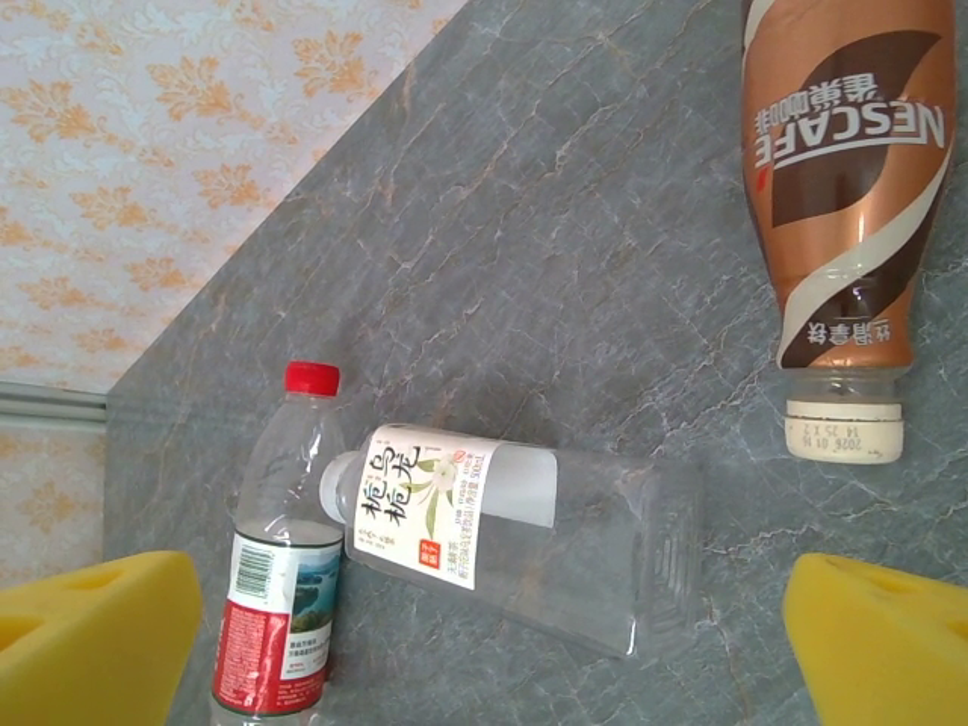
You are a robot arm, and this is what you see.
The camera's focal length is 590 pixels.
Query: If the robot picked up the brown bottle at (849,79), which horizontal direction would it need to carry it to reach the red cap at (318,378)?
Result: Left.
Query: Compared with the red cap at (318,378), is the brown bottle at (849,79) down or up in the picture?
Result: Up.
Query: State whether the red cap at (318,378) lies to the right or left of the white-labelled bottle at (580,551) as seen in the image.
Result: Left.
Query: Tell me if the white-labelled bottle at (580,551) is up or down from the red cap at (318,378) in this photo.
Result: Down.
Query: Would getting the red cap at (318,378) to the white-labelled bottle at (580,551) involve moving it closer to the camera or farther from the camera?
Result: Closer.
Query: Looking at the brown bottle at (849,79), would the red cap at (318,378) have to come closer to the camera or go farther from it to end up there?
Result: Closer.
Query: In this gripper camera view, is the white-labelled bottle at (580,551) too wide to fit between fingers that open to 88 millimeters? True or false?
Result: False.
